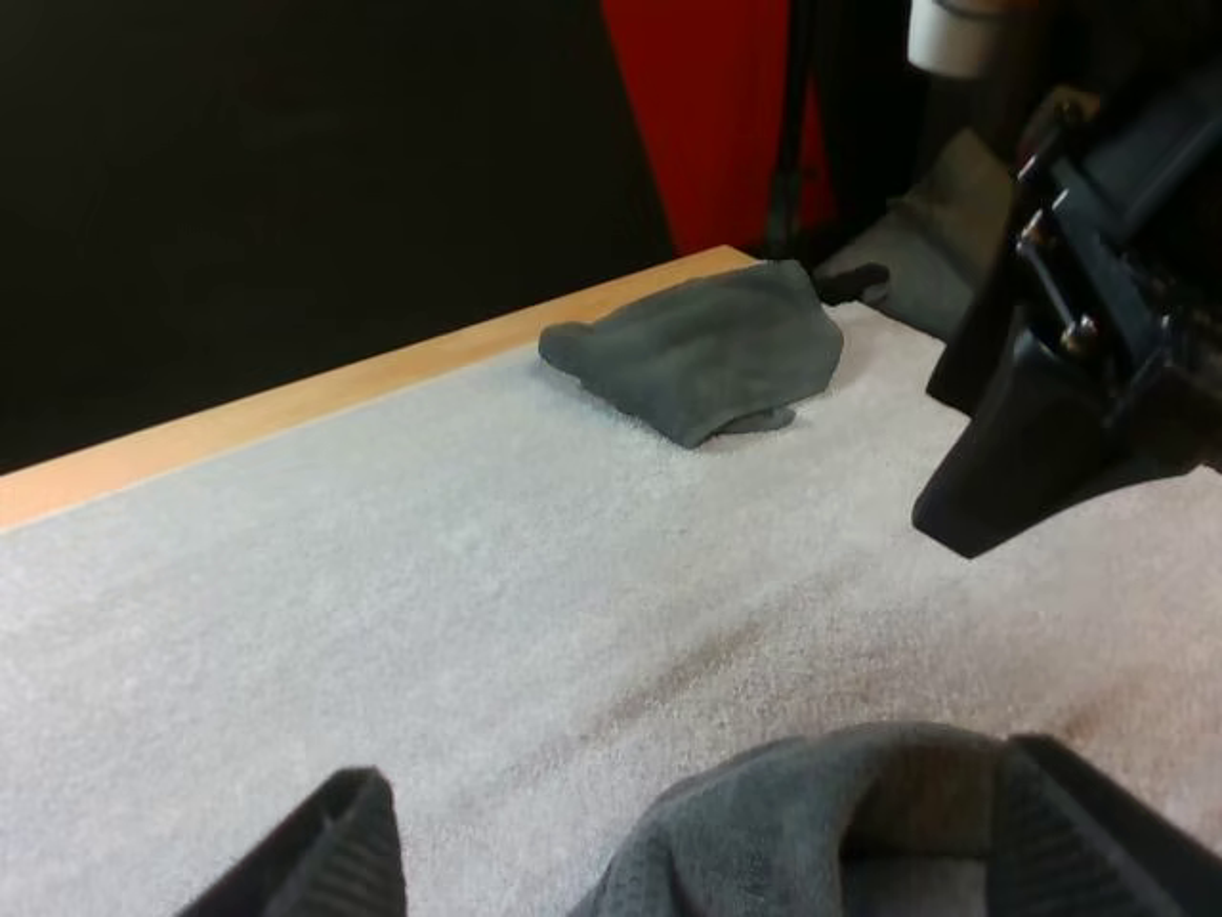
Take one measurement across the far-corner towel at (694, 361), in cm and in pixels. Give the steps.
Actual size ~ 7.5 cm
Edges: (675, 287), (713, 433)
Size in the image = sqrt((713 - 675)**2 + (433 - 287)**2) = 151 px
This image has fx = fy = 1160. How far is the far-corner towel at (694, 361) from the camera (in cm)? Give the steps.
Distance from the camera = focal length * actual size / size in the image = 1160 * 7.5 / 151 = 57.6 cm
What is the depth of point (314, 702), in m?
0.415
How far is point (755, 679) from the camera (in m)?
0.429
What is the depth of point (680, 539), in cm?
49.3
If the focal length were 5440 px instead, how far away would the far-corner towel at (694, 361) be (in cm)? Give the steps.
Distance from the camera = focal length * actual size / size in the image = 5440 * 7.5 / 151 = 270.2 cm
